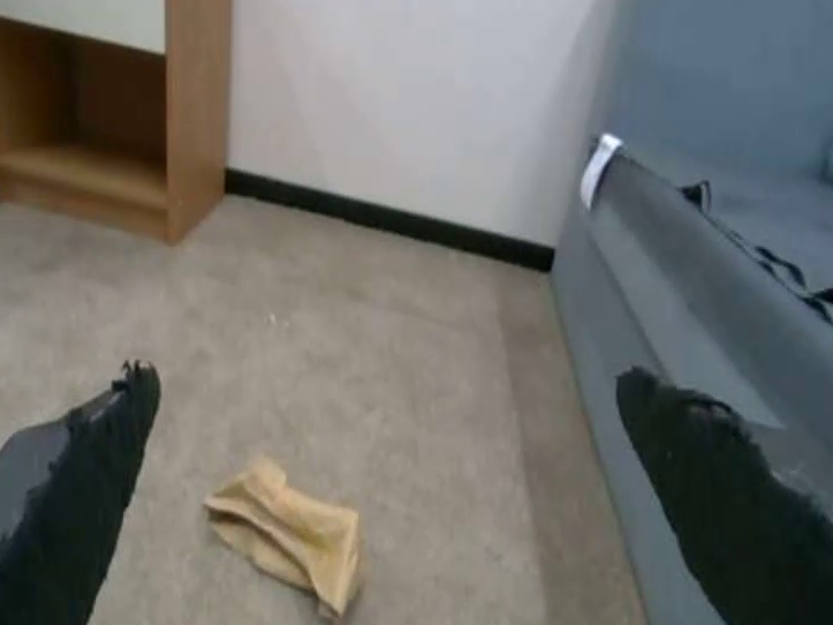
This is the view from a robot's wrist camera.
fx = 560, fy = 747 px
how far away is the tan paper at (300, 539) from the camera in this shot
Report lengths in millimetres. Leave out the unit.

582

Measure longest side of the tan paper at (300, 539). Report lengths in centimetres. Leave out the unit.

16.6

